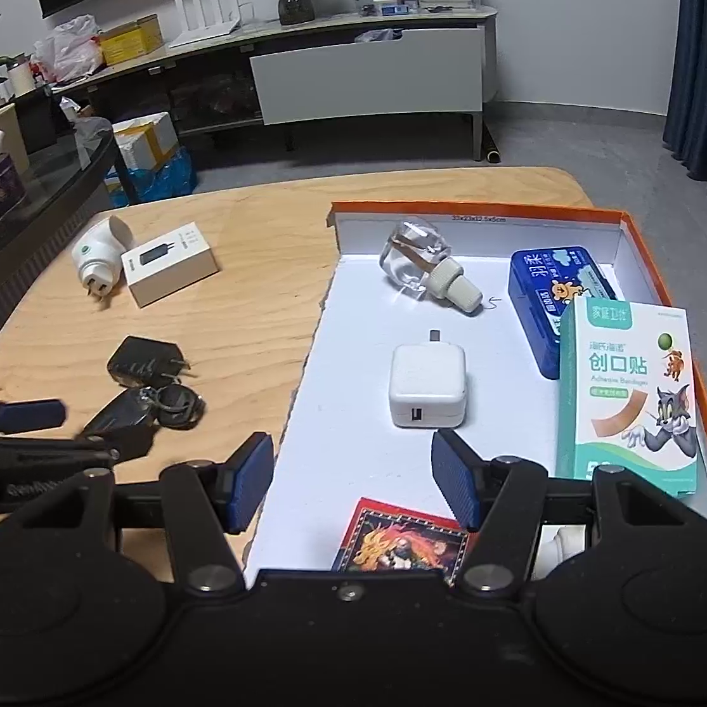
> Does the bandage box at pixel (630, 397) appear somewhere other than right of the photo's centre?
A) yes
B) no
B)
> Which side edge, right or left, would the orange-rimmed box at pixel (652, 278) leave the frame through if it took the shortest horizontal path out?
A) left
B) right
B)
